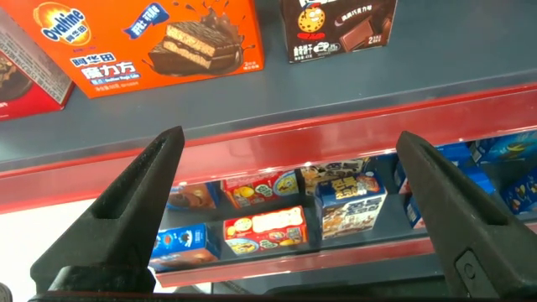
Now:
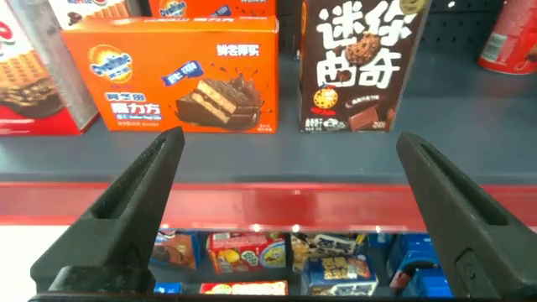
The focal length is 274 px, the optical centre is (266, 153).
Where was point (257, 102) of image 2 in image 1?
[236, 39]
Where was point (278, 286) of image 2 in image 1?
[294, 212]
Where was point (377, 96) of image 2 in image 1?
[370, 7]
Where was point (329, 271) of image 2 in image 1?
[340, 191]
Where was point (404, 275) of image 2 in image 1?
[411, 182]
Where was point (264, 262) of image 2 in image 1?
[278, 191]
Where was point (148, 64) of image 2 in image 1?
[104, 17]
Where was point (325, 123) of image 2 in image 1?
[316, 48]
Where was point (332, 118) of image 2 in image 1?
[322, 42]
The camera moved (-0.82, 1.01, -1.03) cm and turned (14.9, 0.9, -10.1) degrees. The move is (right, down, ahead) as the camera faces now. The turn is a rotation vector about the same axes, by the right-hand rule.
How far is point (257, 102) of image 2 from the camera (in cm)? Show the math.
Match in image 1: (236, 39)
Lens distortion: small
With the camera's turn undone = (236, 39) rotated by (-14.9, -0.9, 10.1) degrees = (247, 112)
Shift in x = 247 - 257 = -10 px
Pixels from centre = 247 - 266 = -19 px
Depth = (focal length * move right - pixels from centre * move ahead) / shift = (274 * (-0.82) - (-19) * (-1.03)) / (-10) = (-224.68 - 19.57) / (-10) = -244.25 / (-10) = 24.4 cm
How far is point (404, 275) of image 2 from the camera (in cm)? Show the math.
Match in image 1: (411, 182)
Lens distortion: small
With the camera's turn undone = (411, 182) rotated by (-14.9, -0.9, 10.1) degrees = (402, 284)
Shift in y = 284 - 275 = 9 px, too small to triangulate
Depth by eye ~ 51.4 cm
